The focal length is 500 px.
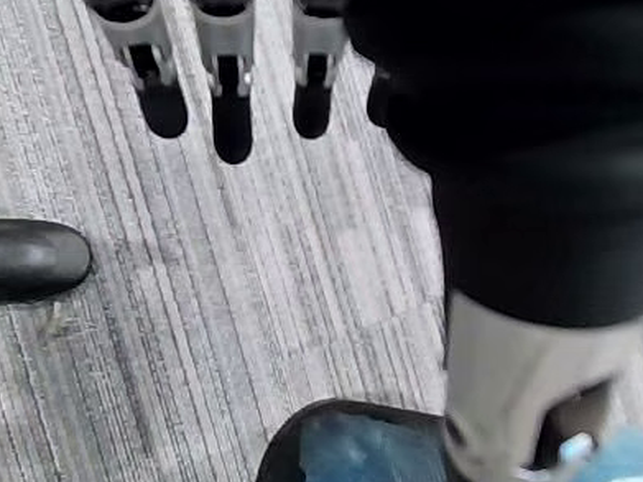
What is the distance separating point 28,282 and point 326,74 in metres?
0.311

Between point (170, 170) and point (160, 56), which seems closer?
point (160, 56)

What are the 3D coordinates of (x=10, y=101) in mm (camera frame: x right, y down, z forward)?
(-262, -118, 401)

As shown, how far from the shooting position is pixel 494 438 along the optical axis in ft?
0.230

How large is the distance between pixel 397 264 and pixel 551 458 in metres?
0.496

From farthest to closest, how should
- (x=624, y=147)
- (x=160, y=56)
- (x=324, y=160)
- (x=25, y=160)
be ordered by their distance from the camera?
(x=324, y=160)
(x=25, y=160)
(x=160, y=56)
(x=624, y=147)

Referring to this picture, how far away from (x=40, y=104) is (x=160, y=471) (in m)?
0.334

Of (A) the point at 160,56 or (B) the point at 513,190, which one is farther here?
(A) the point at 160,56

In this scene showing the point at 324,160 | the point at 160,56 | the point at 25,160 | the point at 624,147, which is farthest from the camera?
the point at 324,160

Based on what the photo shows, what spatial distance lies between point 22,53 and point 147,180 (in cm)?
14.7

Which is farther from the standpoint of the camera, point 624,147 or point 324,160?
point 324,160

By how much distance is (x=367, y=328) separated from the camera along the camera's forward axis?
535 mm

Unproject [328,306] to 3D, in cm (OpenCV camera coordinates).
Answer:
(0.6, 6.8, 51.7)

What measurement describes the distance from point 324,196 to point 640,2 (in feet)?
1.606

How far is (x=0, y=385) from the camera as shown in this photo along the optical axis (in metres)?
0.378

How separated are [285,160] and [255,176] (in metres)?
0.039

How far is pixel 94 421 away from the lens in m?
0.403

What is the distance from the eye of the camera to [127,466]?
16.16 inches

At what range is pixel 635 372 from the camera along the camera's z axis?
2.360 feet

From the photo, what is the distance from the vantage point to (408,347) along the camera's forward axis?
0.556 m

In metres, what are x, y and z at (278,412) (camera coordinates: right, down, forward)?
(-0.042, 0.165, 0.478)

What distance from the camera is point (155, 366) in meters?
0.431

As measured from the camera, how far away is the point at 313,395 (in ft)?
1.628
